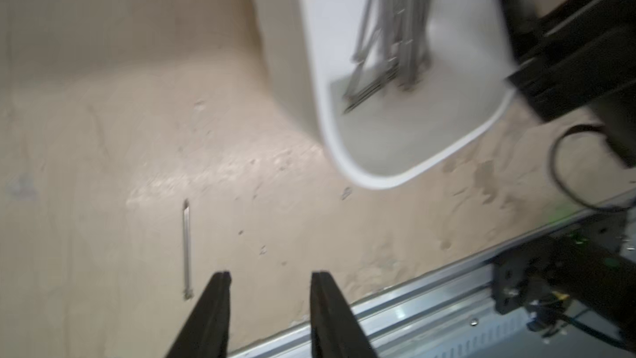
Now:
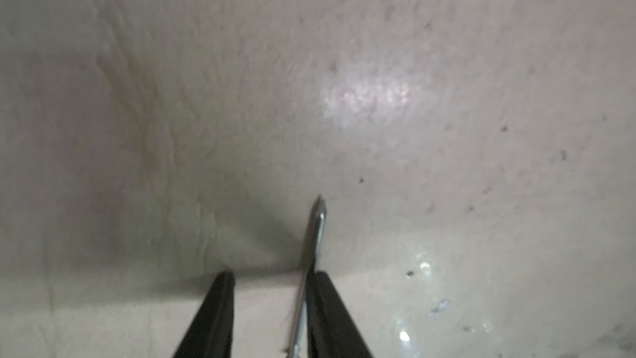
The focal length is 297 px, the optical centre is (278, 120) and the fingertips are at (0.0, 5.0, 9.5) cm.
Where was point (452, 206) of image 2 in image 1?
[246, 197]
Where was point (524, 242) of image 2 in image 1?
[287, 209]
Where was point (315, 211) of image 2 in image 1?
[185, 209]
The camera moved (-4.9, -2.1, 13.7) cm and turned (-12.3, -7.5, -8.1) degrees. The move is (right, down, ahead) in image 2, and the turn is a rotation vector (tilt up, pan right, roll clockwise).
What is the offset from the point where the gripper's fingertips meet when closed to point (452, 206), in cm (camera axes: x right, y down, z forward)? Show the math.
In image 1: (246, 197)
Lens distortion: small
With the camera's turn undone = (246, 197) rotated by (12.3, 7.5, 8.1) degrees = (280, 129)
Disparity in x = 280 - 452 = -172 px
Pixels from centre = 280 - 278 = 2 px
Depth = (focal length * move right - pixels from centre * move ahead) / disparity = (297 * (-4.9) - 2 * 13.7) / (-172) = (-1455.3 - 27.4) / (-172) = -1482.7 / (-172) = 8.6 cm
Right of the camera = (x - centre x) * depth / focal length = (452 - 278) * 8.6 / 297 = 5.0 cm
Down from the camera = (y - centre y) * depth / focal length = (206 - 120) * 8.6 / 297 = 2.5 cm
Offset = (right, down, depth) - fingertips = (5.0, 2.5, 8.6) - (0.0, 5.0, 9.5) = (5.0, -2.5, -0.9) cm
Between the fingers? no
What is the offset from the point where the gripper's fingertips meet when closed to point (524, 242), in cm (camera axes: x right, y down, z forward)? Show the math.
In image 1: (287, 209)
Lens distortion: small
With the camera's turn undone = (287, 209) rotated by (12.3, 7.5, 8.1) degrees = (317, 146)
Disparity in x = 317 - 524 = -207 px
Pixels from centre = 317 - 278 = 39 px
Depth = (focal length * move right - pixels from centre * move ahead) / disparity = (297 * (-4.9) - 39 * 13.7) / (-207) = (-1455.3 - 534.3) / (-207) = -1989.6 / (-207) = 9.6 cm
Right of the camera ≈ 8.0 cm
Down from the camera ≈ 3.7 cm
Offset = (right, down, depth) - fingertips = (8.0, 3.7, 9.6) - (0.0, 5.0, 9.5) = (8.0, -1.3, 0.1) cm
Between the fingers? no
